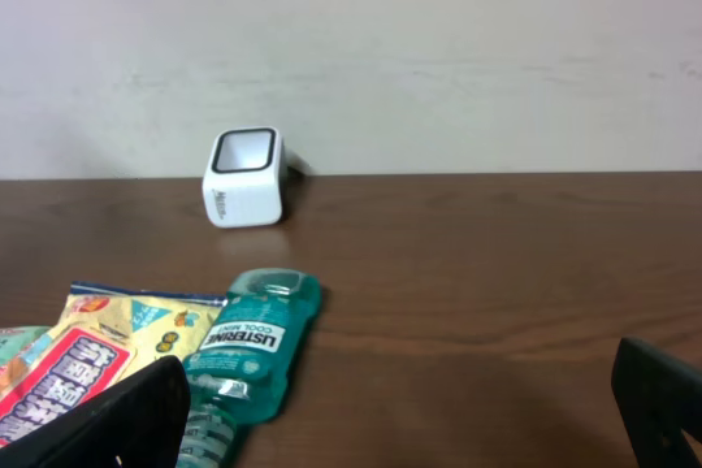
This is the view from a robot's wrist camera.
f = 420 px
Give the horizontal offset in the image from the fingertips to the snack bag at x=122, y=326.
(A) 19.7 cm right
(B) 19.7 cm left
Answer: B
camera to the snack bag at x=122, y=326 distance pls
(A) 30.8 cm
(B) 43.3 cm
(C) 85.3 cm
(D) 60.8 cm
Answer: A
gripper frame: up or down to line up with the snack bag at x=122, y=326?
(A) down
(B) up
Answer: A
